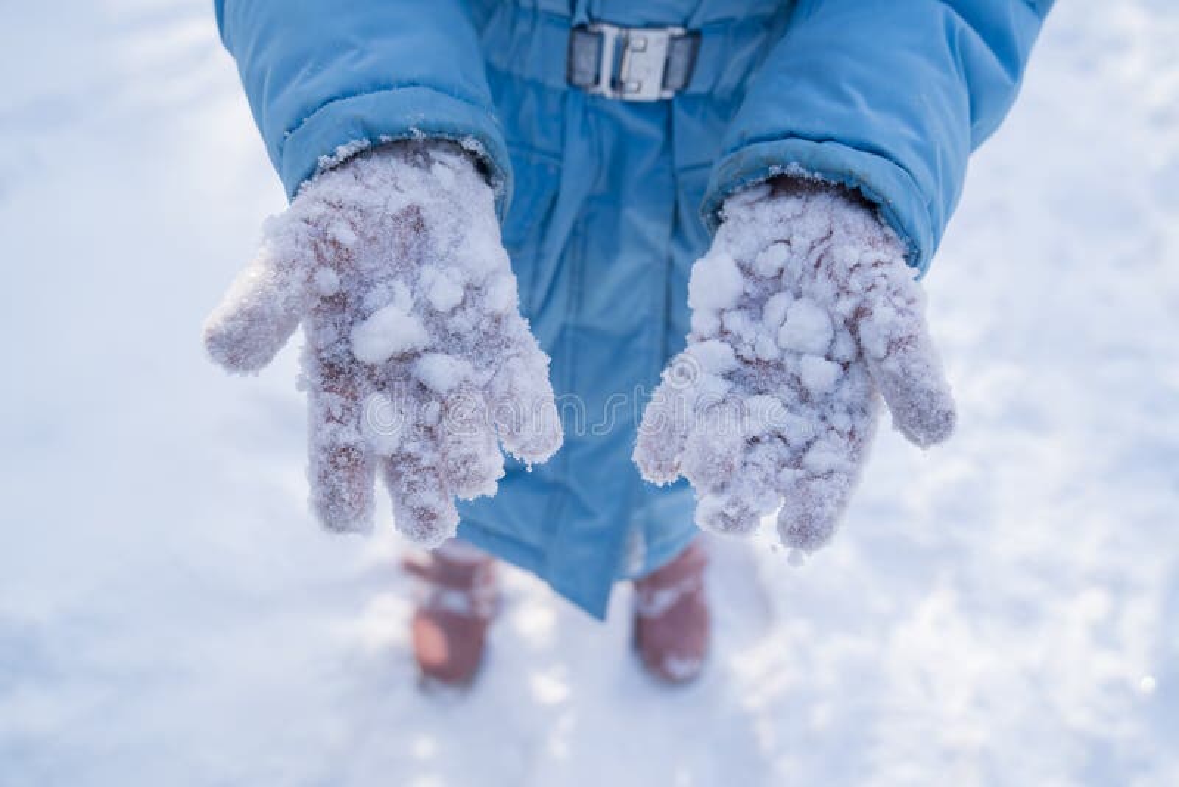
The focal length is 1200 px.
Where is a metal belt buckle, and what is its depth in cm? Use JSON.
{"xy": [631, 61], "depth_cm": 66.3}
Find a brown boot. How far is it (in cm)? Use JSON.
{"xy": [674, 618], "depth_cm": 100.0}
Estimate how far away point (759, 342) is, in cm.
59.7
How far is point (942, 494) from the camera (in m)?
1.07
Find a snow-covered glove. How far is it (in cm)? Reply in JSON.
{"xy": [397, 336], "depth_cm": 57.1}
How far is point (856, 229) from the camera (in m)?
0.60
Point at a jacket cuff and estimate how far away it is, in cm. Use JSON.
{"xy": [391, 127], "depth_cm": 60.0}
